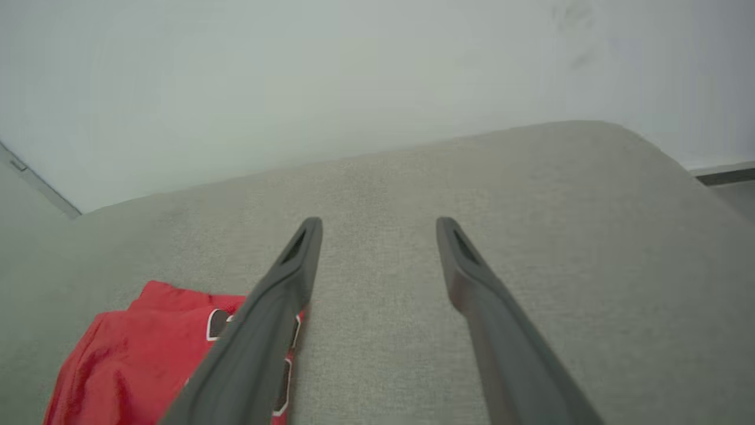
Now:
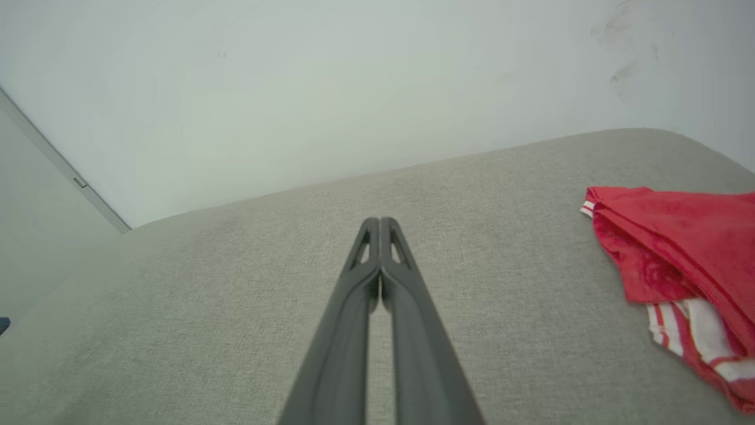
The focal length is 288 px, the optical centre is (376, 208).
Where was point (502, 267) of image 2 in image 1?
[434, 272]
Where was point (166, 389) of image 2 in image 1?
hidden
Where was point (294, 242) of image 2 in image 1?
[236, 239]
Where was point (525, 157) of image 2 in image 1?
[474, 151]
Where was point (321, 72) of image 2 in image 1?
[272, 50]
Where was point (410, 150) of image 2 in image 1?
[369, 135]
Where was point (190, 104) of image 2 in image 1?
[131, 82]
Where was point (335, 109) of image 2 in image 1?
[289, 90]
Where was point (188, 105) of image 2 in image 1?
[128, 83]
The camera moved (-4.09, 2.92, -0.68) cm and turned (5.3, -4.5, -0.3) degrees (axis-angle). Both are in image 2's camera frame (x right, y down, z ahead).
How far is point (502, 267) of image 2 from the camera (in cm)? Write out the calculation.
Match in image 1: (434, 272)
Lens distortion: small
With the camera's turn undone = (434, 272) rotated by (-5.3, 4.5, 0.3) degrees = (459, 303)
Shift in x = 459 - 502 = -43 px
Pixels from centre = 459 - 376 = 83 px
Depth = (focal length * move right - pixels from centre * move ahead) / shift = (288 * (-4.09) - 83 * (-0.68)) / (-43) = (-1177.92 - (-56.44)) / (-43) = -1121.48 / (-43) = 26.1 cm
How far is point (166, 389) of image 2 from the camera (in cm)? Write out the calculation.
Match in image 1: hidden, so can't triangulate
Depth: about 25.9 cm
